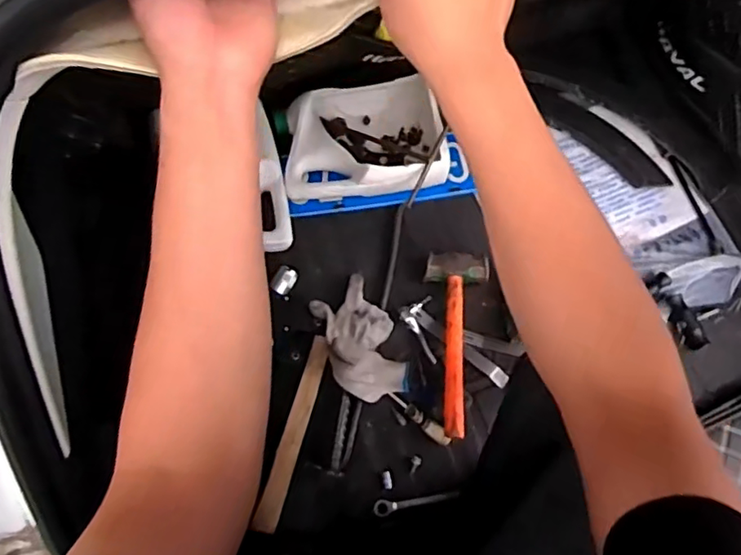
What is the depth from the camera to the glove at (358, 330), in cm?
96.0
